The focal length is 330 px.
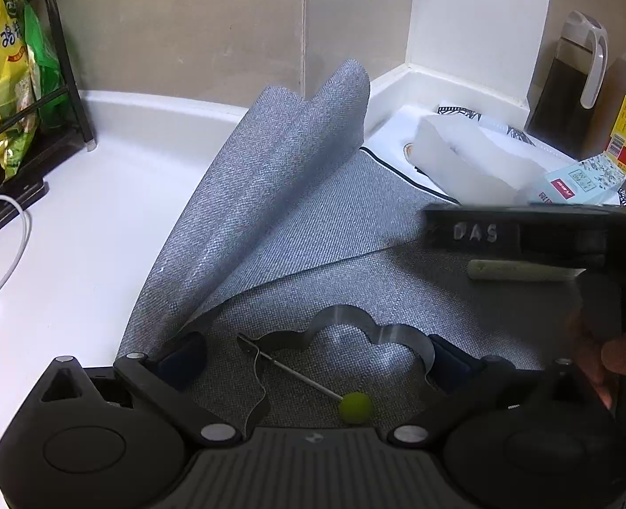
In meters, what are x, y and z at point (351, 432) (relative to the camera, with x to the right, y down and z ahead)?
(0.008, 0.036, 0.059)

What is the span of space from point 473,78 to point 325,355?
0.34 m

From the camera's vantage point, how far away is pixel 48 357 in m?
0.14

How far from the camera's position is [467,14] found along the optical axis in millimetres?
250

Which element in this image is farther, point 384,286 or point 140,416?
point 384,286

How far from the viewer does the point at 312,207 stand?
186 millimetres

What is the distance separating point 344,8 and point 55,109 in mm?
317

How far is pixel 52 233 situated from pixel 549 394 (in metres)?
0.32

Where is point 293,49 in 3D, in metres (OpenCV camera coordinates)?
(-0.012, -0.119, 0.165)

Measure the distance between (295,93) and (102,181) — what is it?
20.6cm

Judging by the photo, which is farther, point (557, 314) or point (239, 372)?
point (557, 314)

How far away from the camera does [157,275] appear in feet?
0.45

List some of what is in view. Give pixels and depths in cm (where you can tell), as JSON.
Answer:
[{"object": "grey mat", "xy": [370, 267], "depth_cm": 18.2}, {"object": "pale stick", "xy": [516, 270], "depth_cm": 17.7}, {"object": "flower-shaped metal ring", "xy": [357, 324]}]

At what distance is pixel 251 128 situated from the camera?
0.551ft

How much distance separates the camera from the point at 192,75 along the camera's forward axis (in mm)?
212

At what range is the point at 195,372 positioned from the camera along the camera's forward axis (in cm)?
12.2

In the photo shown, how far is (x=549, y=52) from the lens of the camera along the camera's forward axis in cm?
29.2

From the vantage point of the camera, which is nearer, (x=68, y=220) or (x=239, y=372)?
(x=239, y=372)
